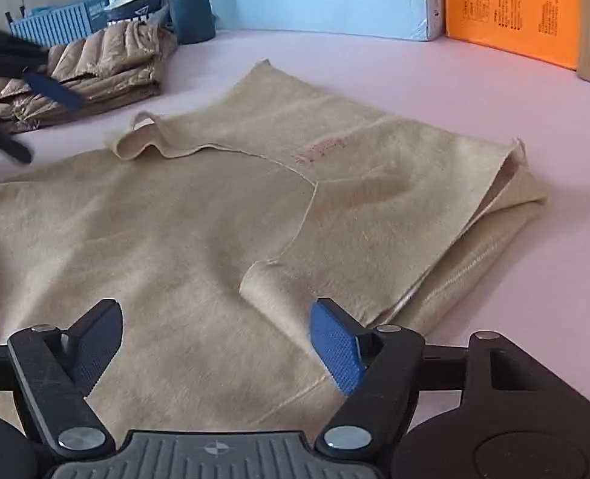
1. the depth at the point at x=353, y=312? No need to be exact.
0.18 meters
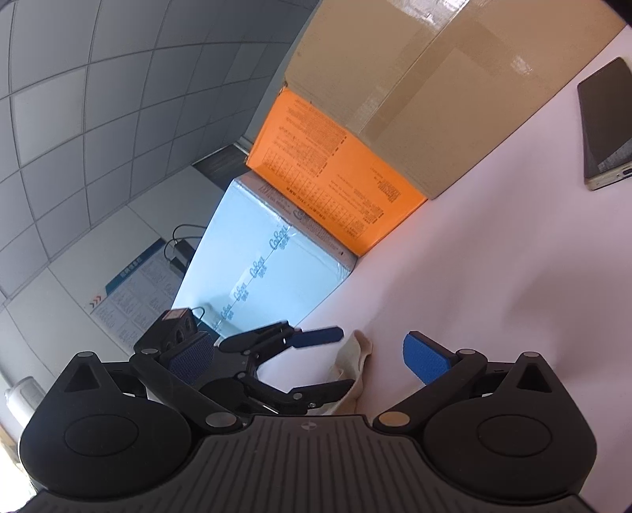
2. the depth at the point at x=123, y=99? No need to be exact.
1.77 meters
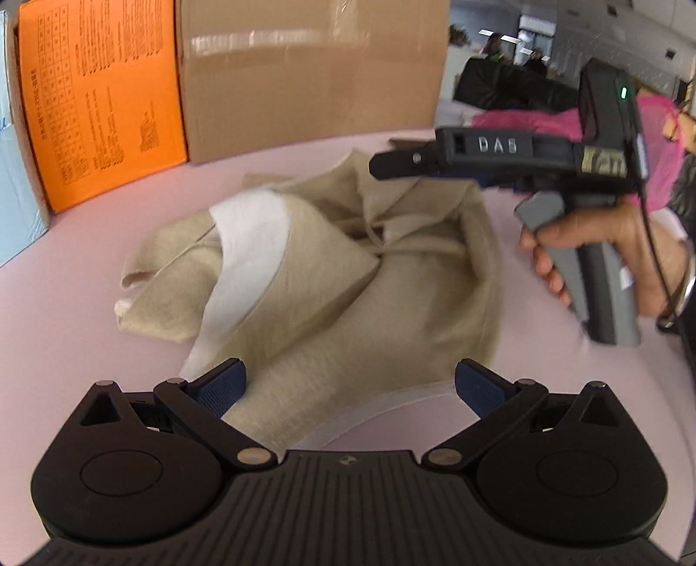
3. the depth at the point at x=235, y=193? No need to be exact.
0.29 meters
